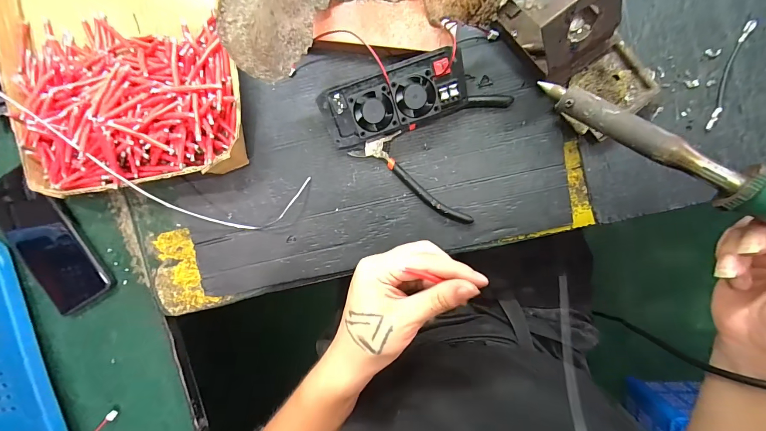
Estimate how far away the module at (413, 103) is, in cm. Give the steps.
Endpoints: (327, 122), (464, 72)
True size ≈ 14.2 cm
Size in the image = √((464 − 327)² + (122 − 72)²) = 146 px
Focal length ≈ 330 px
Depth = focal length × true size ÷ size in the image = 330 × 14.2 ÷ 146 = 32.1 cm
